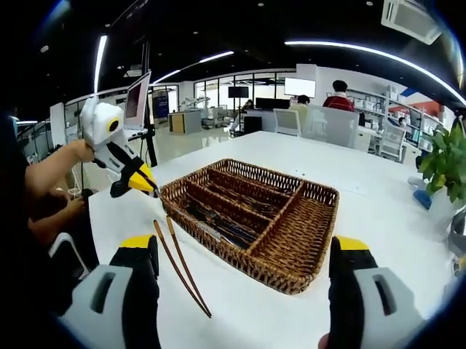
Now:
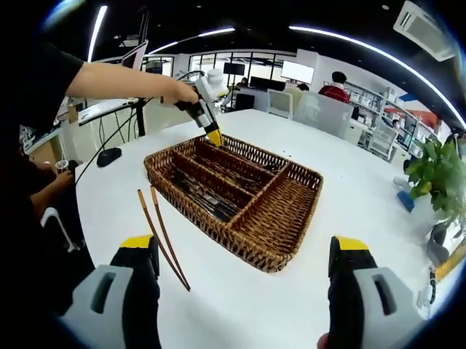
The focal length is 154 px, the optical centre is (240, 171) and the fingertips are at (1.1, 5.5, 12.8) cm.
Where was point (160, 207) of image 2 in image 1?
[177, 237]
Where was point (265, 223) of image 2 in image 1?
[285, 246]
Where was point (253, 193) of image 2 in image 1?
[270, 218]
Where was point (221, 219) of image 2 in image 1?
[240, 246]
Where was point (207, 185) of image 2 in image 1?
[223, 213]
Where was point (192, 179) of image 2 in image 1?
[208, 208]
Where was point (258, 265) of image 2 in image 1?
[281, 288]
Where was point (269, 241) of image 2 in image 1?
[290, 263]
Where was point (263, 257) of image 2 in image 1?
[285, 280]
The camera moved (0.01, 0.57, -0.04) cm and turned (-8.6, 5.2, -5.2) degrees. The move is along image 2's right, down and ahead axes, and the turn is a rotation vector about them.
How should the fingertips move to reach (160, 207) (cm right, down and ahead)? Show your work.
In image 1: (177, 237)
Lens distortion: too large to triangulate
Estimated depth ≈ 26.3 cm
Right of the camera ≈ -15.5 cm
Down from the camera ≈ 7.0 cm
From the fingertips = (right, down, depth) - fingertips = (-15.5, 7.0, 26.3) - (1.1, 5.5, 12.8) = (-16.6, 1.5, 13.5) cm
Between the fingers? no
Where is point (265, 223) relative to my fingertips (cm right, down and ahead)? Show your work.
In image 1: (285, 246)
Lens distortion: too large to triangulate
Estimated depth ≈ 26.1 cm
Right of the camera ≈ 4.4 cm
Down from the camera ≈ 9.4 cm
From the fingertips = (right, down, depth) - fingertips = (4.4, 9.4, 26.1) - (1.1, 5.5, 12.8) = (3.3, 3.9, 13.3) cm
Between the fingers? no
